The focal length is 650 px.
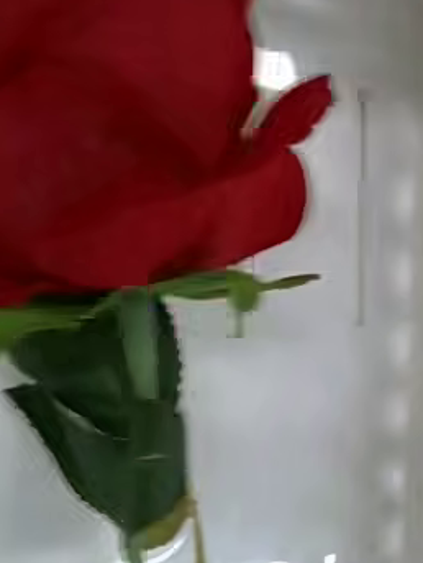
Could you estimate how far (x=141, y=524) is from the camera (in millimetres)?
136

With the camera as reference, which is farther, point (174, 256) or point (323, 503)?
point (323, 503)

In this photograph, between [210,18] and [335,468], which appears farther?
[335,468]

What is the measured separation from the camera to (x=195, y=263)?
13.0 centimetres

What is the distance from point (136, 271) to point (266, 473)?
0.109m

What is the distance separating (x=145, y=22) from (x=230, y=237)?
40 mm

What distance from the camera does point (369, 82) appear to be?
213mm

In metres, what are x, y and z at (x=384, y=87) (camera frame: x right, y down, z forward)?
(0.055, -0.061, 0.215)

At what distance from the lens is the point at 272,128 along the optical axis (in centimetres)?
12.5

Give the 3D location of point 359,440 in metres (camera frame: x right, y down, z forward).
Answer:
(0.052, 0.056, 0.221)

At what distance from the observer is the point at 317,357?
0.211 m

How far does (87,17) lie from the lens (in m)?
0.110

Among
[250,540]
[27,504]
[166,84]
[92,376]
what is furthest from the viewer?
[250,540]

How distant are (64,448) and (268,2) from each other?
135 mm

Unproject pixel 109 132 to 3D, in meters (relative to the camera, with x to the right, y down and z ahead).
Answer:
(-0.017, -0.025, 0.113)

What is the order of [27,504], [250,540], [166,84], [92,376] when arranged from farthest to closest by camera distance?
[250,540] > [27,504] > [92,376] > [166,84]

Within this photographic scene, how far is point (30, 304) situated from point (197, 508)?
3.78 inches

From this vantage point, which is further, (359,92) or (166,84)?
(359,92)

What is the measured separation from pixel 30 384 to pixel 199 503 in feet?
0.221

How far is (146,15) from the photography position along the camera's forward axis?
0.113 meters

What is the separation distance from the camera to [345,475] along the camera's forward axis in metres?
0.219

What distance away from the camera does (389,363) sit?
0.225 metres

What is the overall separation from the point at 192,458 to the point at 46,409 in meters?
0.056
